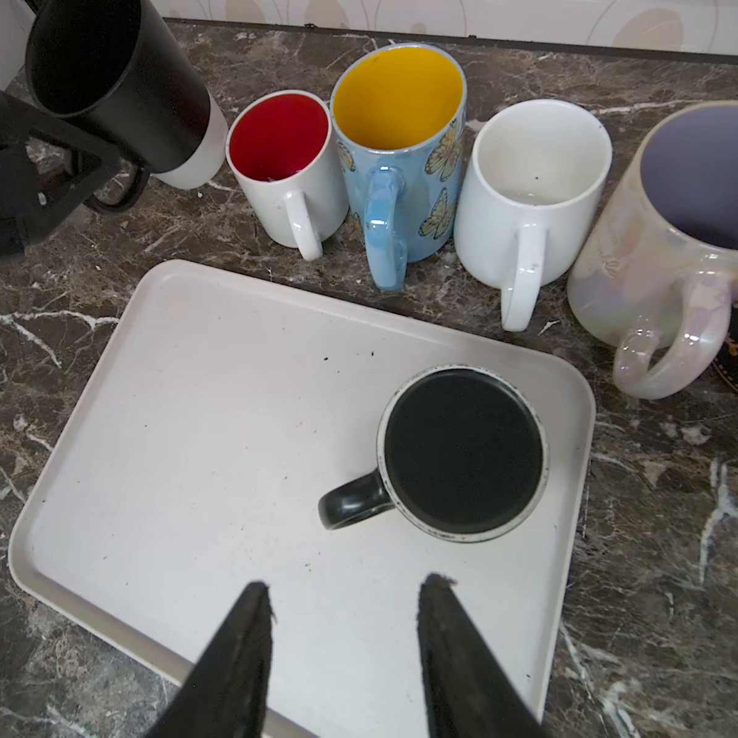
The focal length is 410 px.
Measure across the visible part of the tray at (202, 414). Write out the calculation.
Physical size ≈ 38.5 cm
Edge pixels: (52, 453), (565, 585)
Size in pixels = sqrt((565 - 52)^2 + (585 - 453)^2) = 530 px
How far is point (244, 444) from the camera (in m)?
0.32
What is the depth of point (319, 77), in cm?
43.8
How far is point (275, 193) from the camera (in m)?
0.30
